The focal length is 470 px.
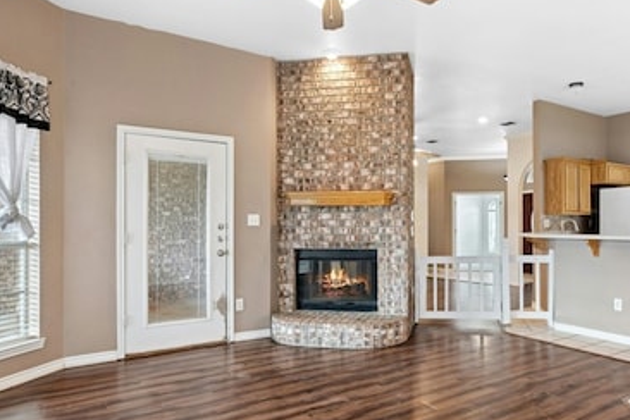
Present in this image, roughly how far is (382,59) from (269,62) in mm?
1162

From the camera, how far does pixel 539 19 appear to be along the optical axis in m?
3.77

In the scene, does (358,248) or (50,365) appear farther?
(358,248)

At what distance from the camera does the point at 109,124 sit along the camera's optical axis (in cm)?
428

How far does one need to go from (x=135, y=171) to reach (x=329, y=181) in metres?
1.77

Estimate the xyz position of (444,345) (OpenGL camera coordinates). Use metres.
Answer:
(1.27, -1.31, -4.31)

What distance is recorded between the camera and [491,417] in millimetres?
2571

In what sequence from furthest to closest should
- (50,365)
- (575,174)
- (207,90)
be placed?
(575,174)
(207,90)
(50,365)

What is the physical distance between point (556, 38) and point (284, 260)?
3365 millimetres

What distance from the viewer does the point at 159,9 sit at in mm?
4076

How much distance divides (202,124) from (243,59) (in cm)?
81

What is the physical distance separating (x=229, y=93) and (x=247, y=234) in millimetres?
1376

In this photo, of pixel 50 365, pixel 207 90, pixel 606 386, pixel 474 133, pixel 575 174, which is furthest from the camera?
pixel 474 133

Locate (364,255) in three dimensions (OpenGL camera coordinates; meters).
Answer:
(0.54, -0.48, -4.80)

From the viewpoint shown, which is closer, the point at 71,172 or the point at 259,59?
the point at 71,172

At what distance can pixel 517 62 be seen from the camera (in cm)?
475

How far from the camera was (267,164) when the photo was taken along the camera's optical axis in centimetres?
490

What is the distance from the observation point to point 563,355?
12.6 feet

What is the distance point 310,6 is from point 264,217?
2027 mm

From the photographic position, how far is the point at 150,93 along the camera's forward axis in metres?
4.45

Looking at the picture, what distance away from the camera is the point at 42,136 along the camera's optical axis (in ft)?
12.9

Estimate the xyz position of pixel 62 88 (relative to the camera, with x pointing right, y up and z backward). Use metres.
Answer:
(-1.95, 0.94, -4.12)

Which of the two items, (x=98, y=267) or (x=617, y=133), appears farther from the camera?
(x=617, y=133)
